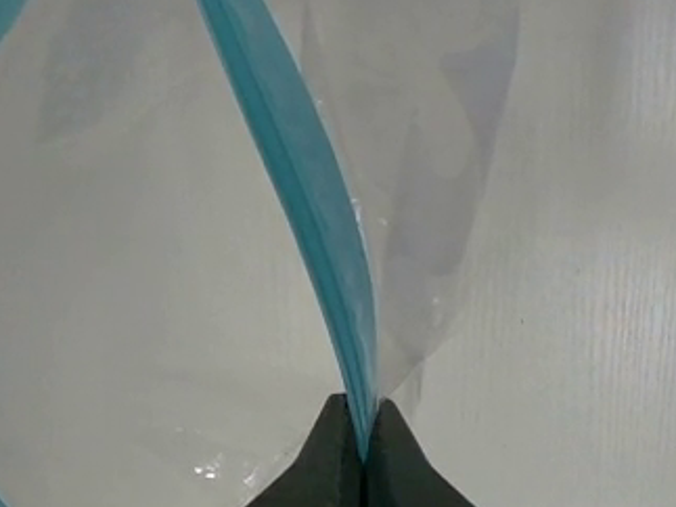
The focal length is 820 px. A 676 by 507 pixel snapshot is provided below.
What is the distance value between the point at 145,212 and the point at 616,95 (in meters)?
0.184

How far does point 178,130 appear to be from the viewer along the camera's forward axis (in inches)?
12.59

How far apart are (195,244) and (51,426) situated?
12.5 cm

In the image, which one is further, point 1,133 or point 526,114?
point 1,133

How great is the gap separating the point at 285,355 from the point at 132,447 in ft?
0.308

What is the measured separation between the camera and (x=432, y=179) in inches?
11.48

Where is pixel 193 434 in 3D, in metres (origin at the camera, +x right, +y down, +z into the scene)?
(-0.064, 0.080, 0.361)

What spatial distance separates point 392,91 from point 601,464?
0.532ft

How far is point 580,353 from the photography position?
29.9cm

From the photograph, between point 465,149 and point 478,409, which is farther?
point 478,409

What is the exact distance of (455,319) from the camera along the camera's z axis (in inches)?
12.16

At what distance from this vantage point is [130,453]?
37.4 cm

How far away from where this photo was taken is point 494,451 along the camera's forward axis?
32.1 centimetres

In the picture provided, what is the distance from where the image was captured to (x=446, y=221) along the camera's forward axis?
0.965 feet

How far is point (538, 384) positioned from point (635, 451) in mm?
45

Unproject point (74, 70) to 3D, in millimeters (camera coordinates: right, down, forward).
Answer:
(-101, -70, 325)

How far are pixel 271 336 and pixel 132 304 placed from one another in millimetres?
62

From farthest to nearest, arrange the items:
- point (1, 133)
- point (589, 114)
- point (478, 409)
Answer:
point (1, 133) > point (478, 409) > point (589, 114)

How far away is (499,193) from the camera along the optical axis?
0.291 meters

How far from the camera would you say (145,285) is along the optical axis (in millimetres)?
345

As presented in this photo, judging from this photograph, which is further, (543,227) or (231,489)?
(231,489)

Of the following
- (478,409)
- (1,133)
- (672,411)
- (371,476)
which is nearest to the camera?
(371,476)

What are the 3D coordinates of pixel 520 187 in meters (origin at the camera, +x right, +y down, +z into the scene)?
(0.064, -0.023, 0.288)
